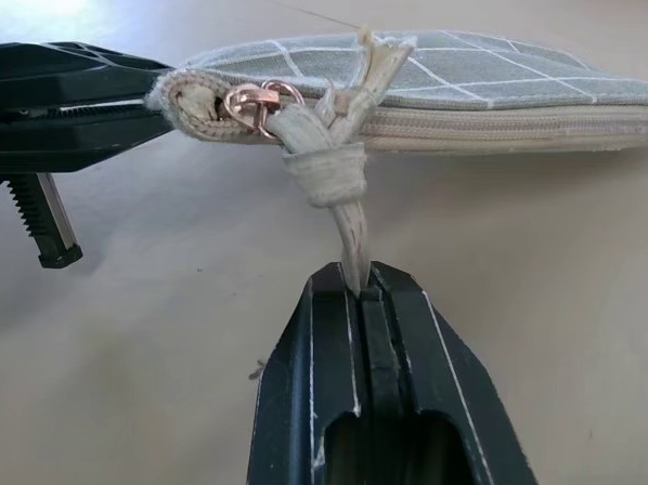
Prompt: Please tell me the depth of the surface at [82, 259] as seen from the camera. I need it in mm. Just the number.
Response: 180

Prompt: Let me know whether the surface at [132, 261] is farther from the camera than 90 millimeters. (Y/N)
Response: Y

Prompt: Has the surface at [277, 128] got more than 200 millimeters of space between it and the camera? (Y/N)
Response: N

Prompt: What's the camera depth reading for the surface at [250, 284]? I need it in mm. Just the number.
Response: 164

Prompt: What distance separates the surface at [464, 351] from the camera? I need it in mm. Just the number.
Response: 66

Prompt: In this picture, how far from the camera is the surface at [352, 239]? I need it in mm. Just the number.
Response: 76

